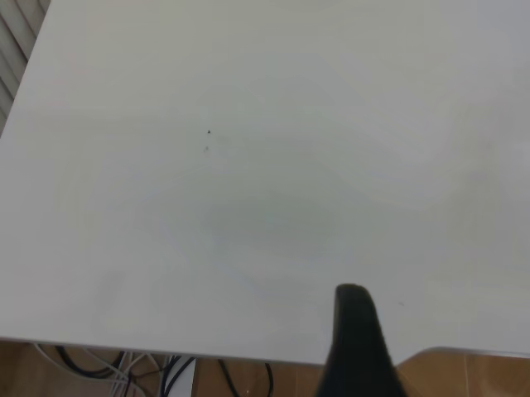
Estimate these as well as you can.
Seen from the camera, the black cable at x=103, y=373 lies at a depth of 165.8 centimeters.
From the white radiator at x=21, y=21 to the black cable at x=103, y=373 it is 128.5 centimeters.
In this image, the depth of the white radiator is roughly 66.6 centimeters.
